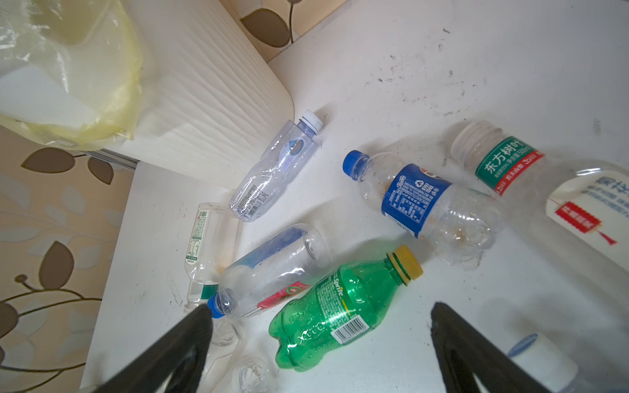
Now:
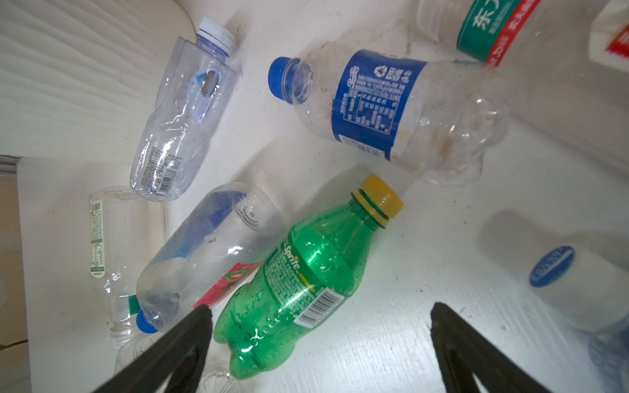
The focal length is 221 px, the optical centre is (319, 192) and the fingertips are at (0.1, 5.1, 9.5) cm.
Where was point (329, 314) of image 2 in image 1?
[356, 338]
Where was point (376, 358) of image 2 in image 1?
[383, 391]
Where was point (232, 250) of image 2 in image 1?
[297, 270]
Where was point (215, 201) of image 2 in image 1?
[292, 234]
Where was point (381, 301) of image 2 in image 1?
[395, 344]
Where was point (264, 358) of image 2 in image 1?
[300, 358]
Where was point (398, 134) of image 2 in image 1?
[425, 224]
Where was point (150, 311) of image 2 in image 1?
[224, 298]
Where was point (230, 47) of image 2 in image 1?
[318, 130]
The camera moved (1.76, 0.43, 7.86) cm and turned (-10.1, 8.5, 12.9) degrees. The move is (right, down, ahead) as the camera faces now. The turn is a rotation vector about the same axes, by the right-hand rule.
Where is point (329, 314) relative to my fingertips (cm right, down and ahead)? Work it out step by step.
In image 1: (356, 338)
Lens distortion: small, but non-square pixels can throw off triangulation
Depth by eye: about 14.8 cm
Right of the camera: about 0.7 cm
Down from the camera: about 7.7 cm
From the fingertips = (right, down, depth) - fingertips = (0.7, 7.7, 14.8) - (0.1, 5.1, 9.5) = (0.6, 2.6, 5.3) cm
Would the fingertips close on that exact spot? no
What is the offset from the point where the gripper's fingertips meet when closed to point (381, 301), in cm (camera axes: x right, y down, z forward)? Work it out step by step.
In image 1: (395, 344)
Lens distortion: small, but non-square pixels can throw off triangulation
Depth by eye: about 17.1 cm
Right of the camera: about 4.8 cm
Down from the camera: about 7.9 cm
From the fingertips = (right, down, depth) - fingertips = (4.8, 7.9, 17.1) - (0.1, 5.1, 9.5) = (4.7, 2.8, 7.6) cm
Would the fingertips close on that exact spot? no
